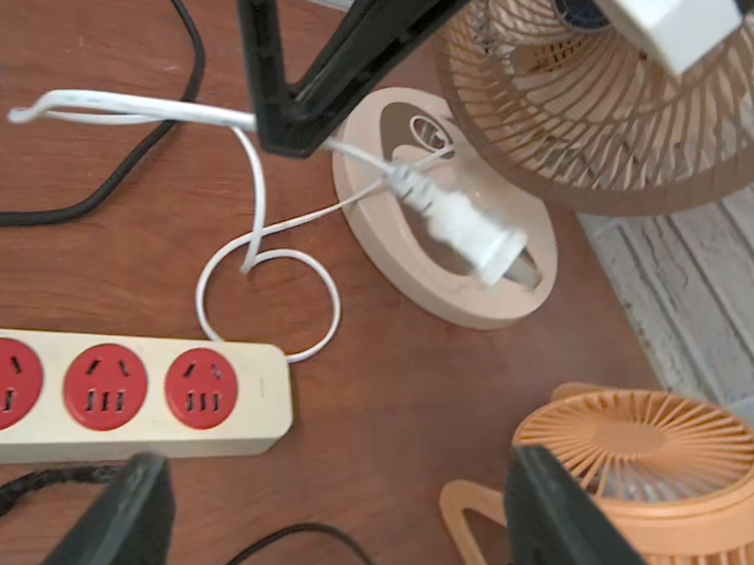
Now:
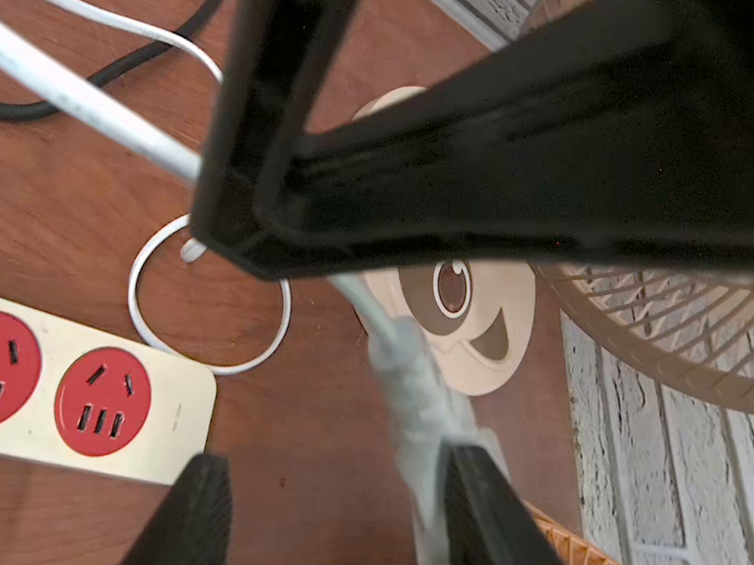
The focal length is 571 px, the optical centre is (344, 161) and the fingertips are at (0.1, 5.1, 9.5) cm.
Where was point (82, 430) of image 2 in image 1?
[192, 411]
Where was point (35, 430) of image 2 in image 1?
[157, 418]
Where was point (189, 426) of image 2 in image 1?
[273, 392]
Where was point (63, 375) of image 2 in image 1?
[165, 376]
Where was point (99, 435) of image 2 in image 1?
[205, 411]
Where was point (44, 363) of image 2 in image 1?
[148, 370]
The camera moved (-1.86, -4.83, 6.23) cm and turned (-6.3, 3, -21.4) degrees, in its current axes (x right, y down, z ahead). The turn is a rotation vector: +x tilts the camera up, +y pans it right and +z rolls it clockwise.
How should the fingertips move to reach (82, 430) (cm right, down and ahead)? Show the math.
Same point in image 1: (192, 411)
Lens distortion: small
Without the rotation = (192, 411) rotated by (6.3, -3, 21.4) degrees = (97, 269)
Disparity in y = 269 - 430 = -161 px
Pixels from centre = 269 - 161 = 108 px
Depth = (focal length * move down - pixels from centre * move ahead) / disparity = (571 * (-4.83) - 108 * 6.23) / (-161) = (-2757.93 - 672.84) / (-161) = -3430.77 / (-161) = 21.3 cm
Right of the camera: about -9.8 cm
Down from the camera: about 9.4 cm
Offset = (right, down, depth) - fingertips = (-9.8, 9.4, 21.3) - (0.1, 5.1, 9.5) = (-9.9, 4.3, 11.8) cm
Between the fingers? no
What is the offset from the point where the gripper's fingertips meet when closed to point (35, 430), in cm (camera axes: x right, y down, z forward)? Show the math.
Same point in image 1: (157, 418)
Lens distortion: small
Without the rotation = (157, 418) rotated by (6.3, -3, 21.4) degrees = (62, 263)
Disparity in y = 263 - 430 = -167 px
Pixels from centre = 263 - 161 = 102 px
Depth = (focal length * move down - pixels from centre * move ahead) / disparity = (571 * (-4.83) - 102 * 6.23) / (-167) = (-2757.93 - 635.46) / (-167) = -3393.39 / (-167) = 20.3 cm
Right of the camera: about -10.9 cm
Down from the camera: about 9.0 cm
Offset = (right, down, depth) - fingertips = (-10.9, 9.0, 20.3) - (0.1, 5.1, 9.5) = (-11.0, 3.9, 10.8) cm
Between the fingers? no
